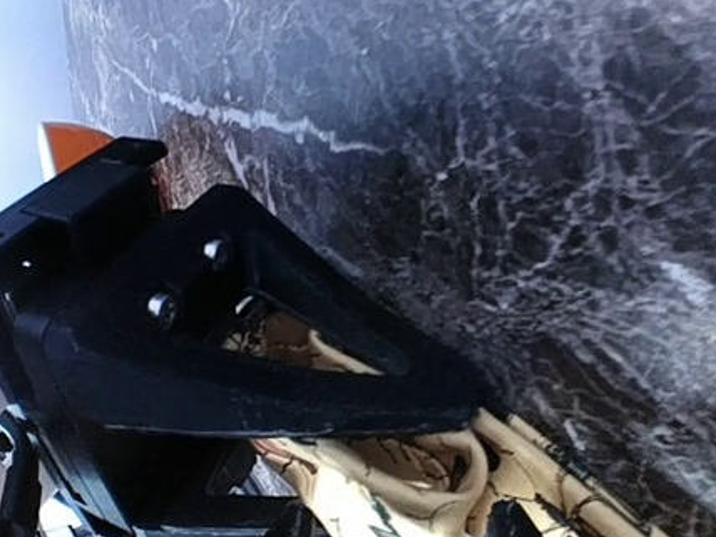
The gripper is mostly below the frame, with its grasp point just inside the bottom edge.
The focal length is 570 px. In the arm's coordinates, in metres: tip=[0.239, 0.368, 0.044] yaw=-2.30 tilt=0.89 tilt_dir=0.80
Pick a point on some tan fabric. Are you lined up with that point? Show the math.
Tan fabric: at (402, 502)
Where the gripper would land if lowered vertically: (510, 454)
Offset right in the image: about -0.010 m
Offset up in the image: about -0.007 m
Image right, in the arm's axes = (cos(yaw), sin(yaw)) = (cos(-2.30), sin(-2.30)) = (-0.666, -0.746)
Image up, in the arm's axes = (-sin(yaw), cos(yaw)) = (0.746, -0.666)
Move = offset right * image right + offset up * image up = -0.010 * (-0.666, -0.746) + (-0.007) * (0.746, -0.666) = (0.001, 0.012) m
New position = tip + move = (0.239, 0.368) + (0.001, 0.012) = (0.240, 0.380) m
Length of the move = sqrt(0.001^2 + 0.012^2) = 0.012 m
Lined up (within 0.02 m)? 0.012 < 0.02, so yes
